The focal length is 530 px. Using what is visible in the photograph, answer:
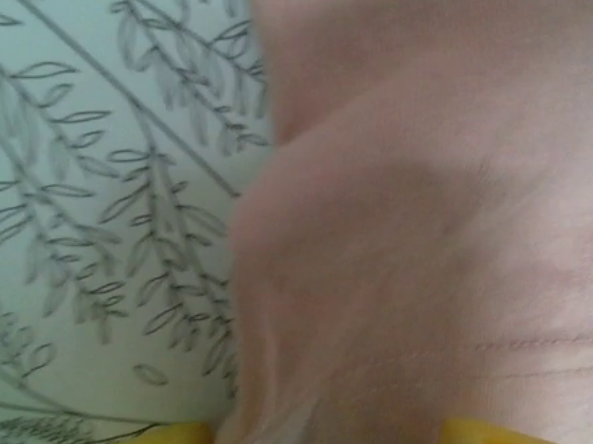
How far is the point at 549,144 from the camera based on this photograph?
0.09 meters

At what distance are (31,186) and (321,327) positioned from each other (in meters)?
0.05

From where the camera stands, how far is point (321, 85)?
8.1cm

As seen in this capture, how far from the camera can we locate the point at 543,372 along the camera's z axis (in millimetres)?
97

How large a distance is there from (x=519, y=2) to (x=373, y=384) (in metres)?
0.07

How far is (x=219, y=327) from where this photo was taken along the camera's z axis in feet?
0.29

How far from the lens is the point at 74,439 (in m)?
0.09

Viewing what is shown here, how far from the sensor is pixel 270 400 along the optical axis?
0.09 meters

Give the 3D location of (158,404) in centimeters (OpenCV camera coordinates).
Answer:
(-2.4, 3.2, 9.0)

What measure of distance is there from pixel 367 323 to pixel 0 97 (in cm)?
6.6

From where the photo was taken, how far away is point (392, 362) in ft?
0.30

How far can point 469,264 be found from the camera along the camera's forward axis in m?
0.09

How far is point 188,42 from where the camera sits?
78 mm

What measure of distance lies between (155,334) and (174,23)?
49 mm

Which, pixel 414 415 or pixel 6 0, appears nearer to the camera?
pixel 6 0

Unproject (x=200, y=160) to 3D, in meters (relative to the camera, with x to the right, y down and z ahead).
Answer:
(-0.015, -0.009, 0.082)

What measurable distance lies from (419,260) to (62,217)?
0.189ft

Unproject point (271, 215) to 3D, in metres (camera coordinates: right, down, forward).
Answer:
(-0.004, -0.001, 0.084)
